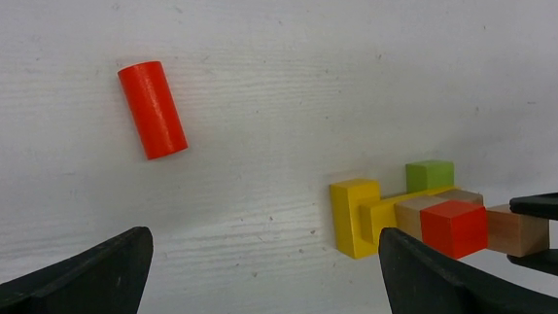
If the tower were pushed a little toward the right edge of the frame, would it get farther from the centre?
yes
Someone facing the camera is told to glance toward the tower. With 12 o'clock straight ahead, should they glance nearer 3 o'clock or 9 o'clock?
9 o'clock
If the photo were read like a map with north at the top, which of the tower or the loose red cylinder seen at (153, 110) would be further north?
the loose red cylinder
